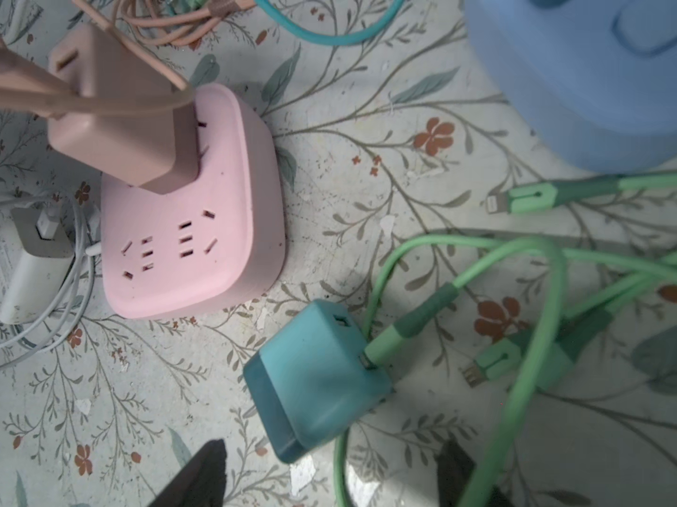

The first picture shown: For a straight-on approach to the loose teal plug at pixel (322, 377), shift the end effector 2mm left and 7mm up.
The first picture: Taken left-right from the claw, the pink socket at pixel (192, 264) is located 59mm left.
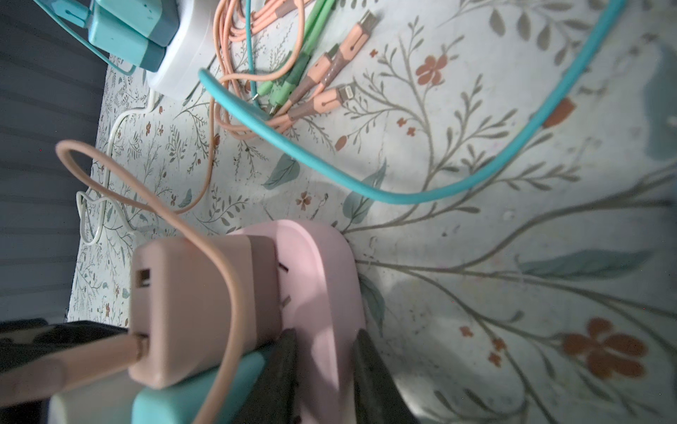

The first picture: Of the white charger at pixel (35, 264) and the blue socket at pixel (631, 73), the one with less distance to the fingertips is the blue socket.
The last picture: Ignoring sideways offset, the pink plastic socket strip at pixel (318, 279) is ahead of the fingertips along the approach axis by 11mm.
